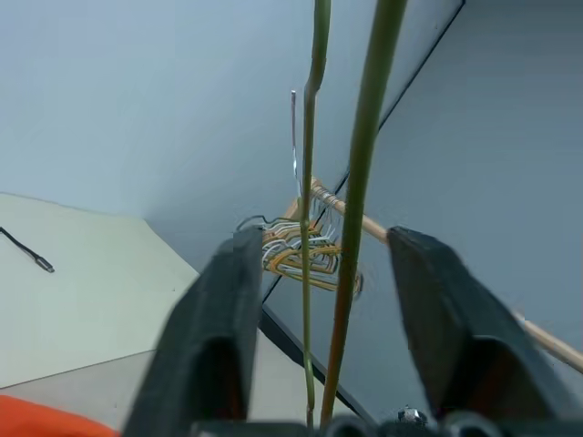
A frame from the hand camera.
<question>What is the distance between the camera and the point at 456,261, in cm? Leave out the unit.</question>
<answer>7.8</answer>
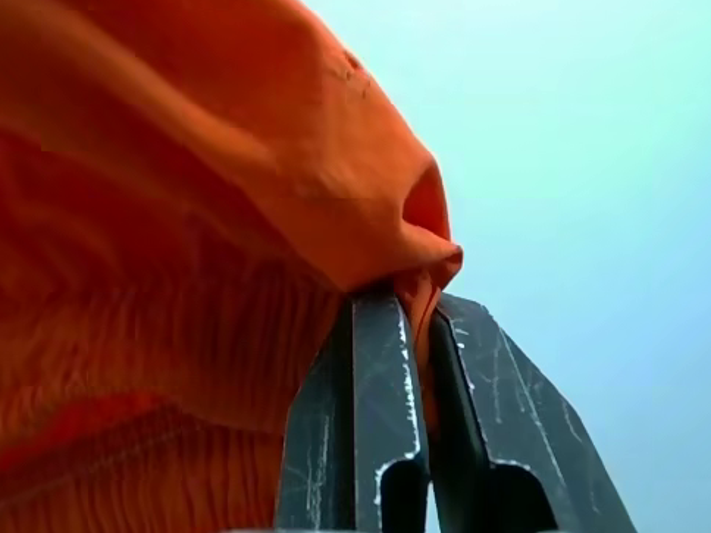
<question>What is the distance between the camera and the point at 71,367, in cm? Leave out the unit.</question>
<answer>11.5</answer>
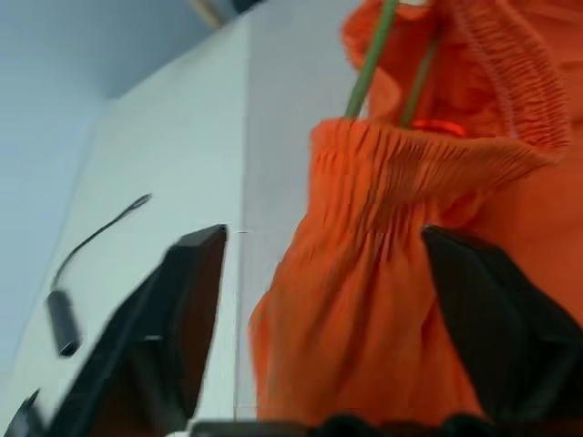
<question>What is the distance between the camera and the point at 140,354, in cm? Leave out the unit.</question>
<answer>6.2</answer>
